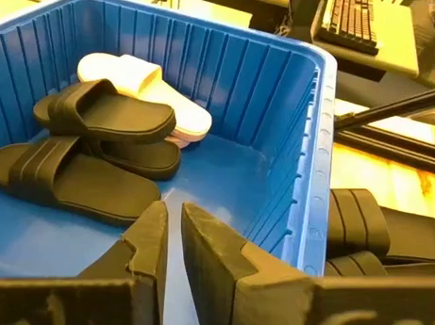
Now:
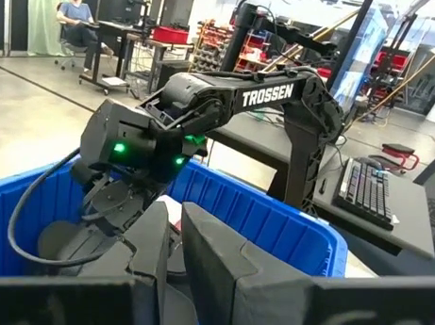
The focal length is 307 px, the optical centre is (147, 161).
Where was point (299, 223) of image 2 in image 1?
[282, 50]
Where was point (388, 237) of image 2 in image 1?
[372, 63]
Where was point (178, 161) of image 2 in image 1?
moved
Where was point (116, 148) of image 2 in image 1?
out of view
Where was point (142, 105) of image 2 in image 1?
out of view
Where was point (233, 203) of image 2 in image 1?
[205, 44]
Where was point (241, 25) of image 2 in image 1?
out of view
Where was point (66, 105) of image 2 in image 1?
[9, 1]
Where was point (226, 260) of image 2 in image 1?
on the gripper
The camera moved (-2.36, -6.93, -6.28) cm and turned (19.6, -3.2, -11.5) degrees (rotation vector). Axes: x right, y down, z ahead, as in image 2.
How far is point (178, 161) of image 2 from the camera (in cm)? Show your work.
Match in image 1: it moved, so can't triangulate
Depth ~ 36.6 cm
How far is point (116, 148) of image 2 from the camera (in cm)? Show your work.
Match in image 1: out of view, so can't triangulate
Depth ~ 32.0 cm
